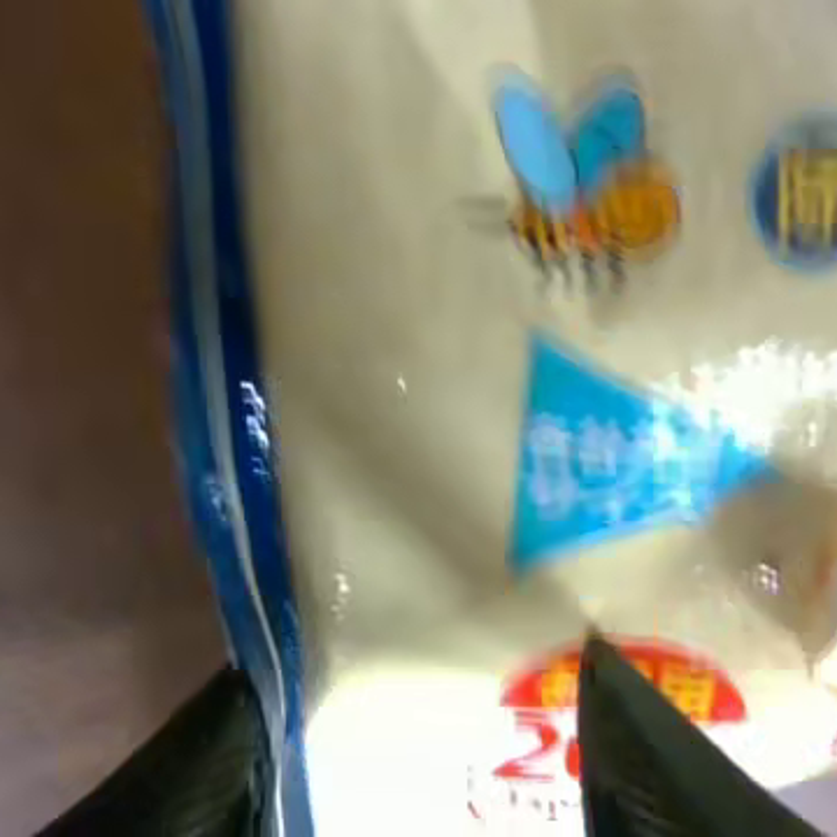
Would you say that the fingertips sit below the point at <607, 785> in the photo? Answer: no
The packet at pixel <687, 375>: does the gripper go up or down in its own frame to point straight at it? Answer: up
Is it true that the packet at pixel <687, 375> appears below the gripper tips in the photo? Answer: no
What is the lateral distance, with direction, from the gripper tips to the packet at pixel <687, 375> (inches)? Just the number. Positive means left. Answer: -1.5
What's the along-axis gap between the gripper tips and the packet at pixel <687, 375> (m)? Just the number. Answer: 0.031
